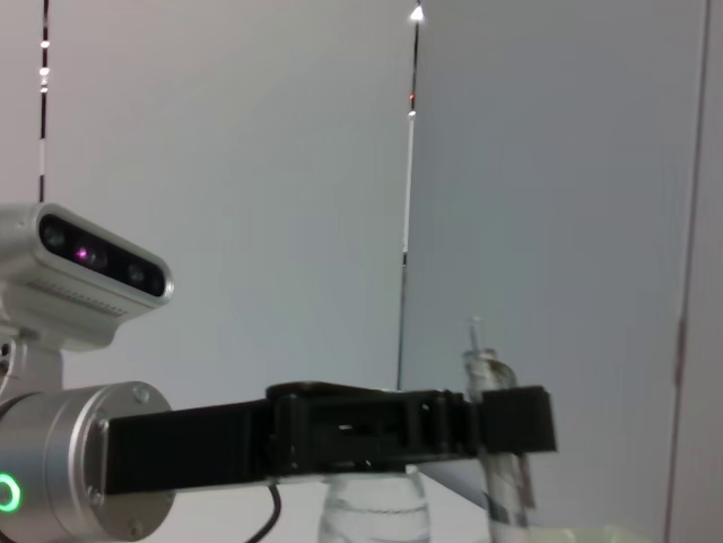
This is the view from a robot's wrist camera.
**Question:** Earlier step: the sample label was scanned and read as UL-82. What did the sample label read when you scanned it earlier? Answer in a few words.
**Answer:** UL-82

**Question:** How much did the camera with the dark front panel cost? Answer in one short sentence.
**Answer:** I can't tell its price from the photo.

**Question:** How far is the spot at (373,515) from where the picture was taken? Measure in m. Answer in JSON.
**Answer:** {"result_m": 0.340}

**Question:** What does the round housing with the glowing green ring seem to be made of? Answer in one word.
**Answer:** Metal

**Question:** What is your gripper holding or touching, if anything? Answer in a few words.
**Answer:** A clear, slender tube-like object

